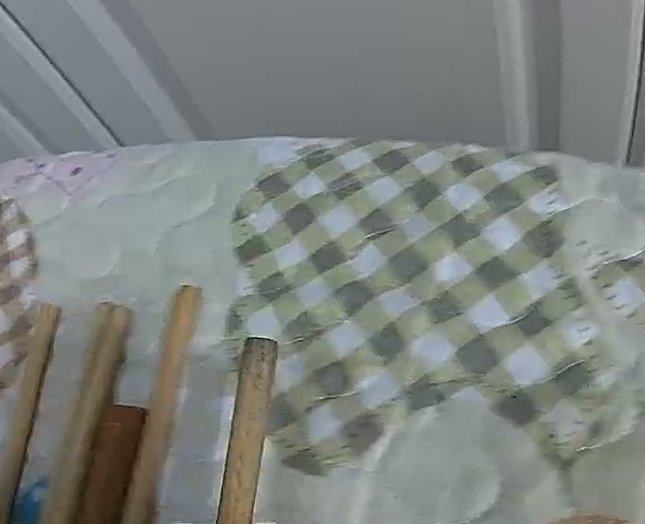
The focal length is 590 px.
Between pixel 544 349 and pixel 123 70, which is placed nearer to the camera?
pixel 544 349

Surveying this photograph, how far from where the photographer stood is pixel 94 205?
204 mm

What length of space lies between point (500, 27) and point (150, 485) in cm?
35.1

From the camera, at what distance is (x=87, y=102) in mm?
479

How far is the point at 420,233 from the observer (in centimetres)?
15.9

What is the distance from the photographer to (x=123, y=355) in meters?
0.165

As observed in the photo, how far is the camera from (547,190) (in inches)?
6.12

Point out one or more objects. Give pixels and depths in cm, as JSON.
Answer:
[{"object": "quilt", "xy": [537, 436], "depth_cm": 12.3}]

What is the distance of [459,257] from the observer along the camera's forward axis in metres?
0.152

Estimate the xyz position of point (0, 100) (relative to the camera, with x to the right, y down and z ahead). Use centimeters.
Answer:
(-28.6, -16.6, 47.5)

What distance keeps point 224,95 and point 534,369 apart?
0.385 metres

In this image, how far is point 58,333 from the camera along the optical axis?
177 mm

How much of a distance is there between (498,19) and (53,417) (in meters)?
0.349

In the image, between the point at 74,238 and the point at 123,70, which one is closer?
the point at 74,238

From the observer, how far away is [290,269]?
0.537 feet

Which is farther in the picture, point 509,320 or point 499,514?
point 509,320

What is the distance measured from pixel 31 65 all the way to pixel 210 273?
378 mm

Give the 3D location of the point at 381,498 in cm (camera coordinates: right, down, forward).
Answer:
(1.4, 5.2, 12.5)
